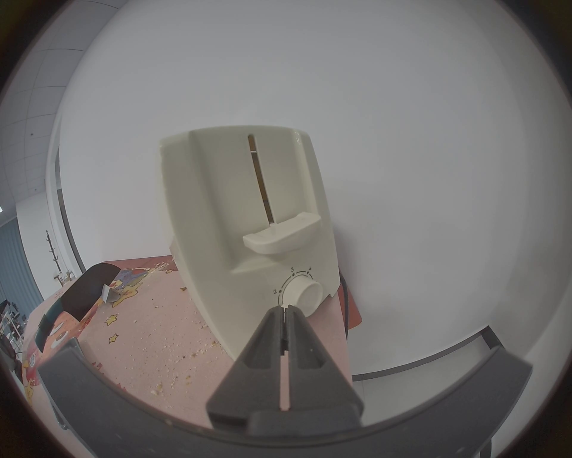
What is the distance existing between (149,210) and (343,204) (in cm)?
52.3

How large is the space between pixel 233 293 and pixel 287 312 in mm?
33

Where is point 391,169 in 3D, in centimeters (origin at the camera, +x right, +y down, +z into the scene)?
(19.8, -11.1, 24.5)

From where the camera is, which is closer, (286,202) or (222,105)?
(286,202)

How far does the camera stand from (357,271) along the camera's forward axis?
0.325m

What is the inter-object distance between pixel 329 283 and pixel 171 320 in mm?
194

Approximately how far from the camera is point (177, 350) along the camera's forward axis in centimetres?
10.6

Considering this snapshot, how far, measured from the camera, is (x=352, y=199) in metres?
0.280

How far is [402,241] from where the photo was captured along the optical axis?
284mm

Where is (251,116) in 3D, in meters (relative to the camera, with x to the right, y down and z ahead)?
(-0.067, -0.218, 0.255)

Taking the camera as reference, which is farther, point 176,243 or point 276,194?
point 276,194

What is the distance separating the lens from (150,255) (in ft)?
1.396

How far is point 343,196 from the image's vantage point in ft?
0.920

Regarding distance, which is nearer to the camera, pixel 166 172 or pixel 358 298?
pixel 166 172

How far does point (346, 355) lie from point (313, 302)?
5.2 centimetres

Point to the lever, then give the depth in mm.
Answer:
(279, 233), 89 mm

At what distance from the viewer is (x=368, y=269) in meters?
0.319

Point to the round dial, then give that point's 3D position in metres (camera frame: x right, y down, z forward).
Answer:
(304, 292), at (0.013, 0.043, 0.100)

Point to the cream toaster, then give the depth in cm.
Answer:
(239,203), 8.9 cm

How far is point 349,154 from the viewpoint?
251mm
